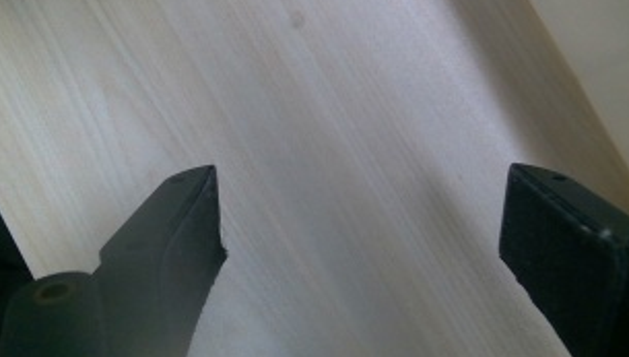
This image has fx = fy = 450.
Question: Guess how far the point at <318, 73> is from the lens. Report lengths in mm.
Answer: 165 mm

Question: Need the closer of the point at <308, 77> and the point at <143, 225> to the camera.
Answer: the point at <143, 225>

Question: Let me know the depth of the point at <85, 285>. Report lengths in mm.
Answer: 66 mm

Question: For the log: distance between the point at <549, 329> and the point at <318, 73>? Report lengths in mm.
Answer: 121 mm

